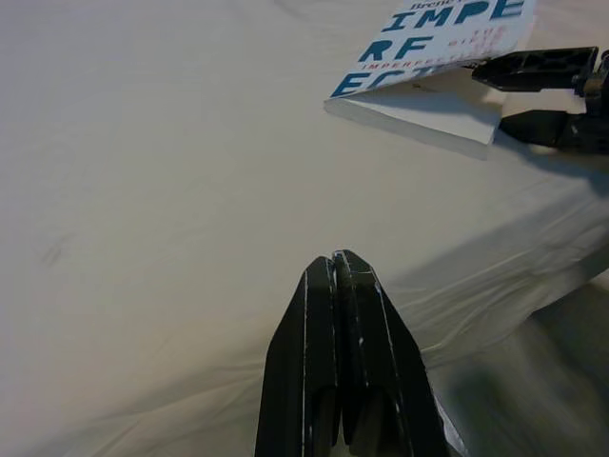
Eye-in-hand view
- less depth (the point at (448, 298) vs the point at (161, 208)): the point at (448, 298)
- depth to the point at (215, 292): 26 centimeters
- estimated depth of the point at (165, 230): 30 centimeters
